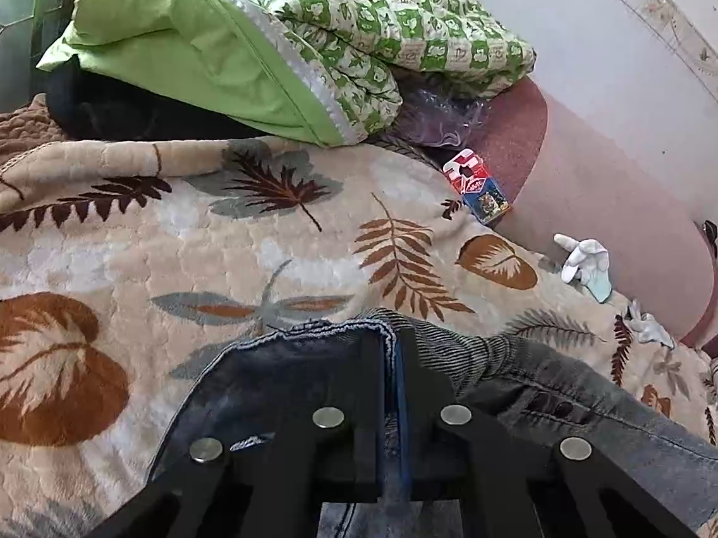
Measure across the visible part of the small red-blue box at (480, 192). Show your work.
True size ≈ 12.3 cm
Opposite edges: (455, 155), (499, 219)
Apparent size = √((499 − 455)² + (219 − 155)²) = 78 px
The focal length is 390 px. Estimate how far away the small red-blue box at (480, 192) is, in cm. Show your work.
Depth = focal length × true size ÷ apparent size = 390 × 12.3 ÷ 78 = 61.5 cm
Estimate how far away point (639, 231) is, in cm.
63.1
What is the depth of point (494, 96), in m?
0.625
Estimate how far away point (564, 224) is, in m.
0.612
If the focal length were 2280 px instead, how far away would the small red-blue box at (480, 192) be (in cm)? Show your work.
Depth = focal length × true size ÷ apparent size = 2280 × 12.3 ÷ 78 = 359.5 cm
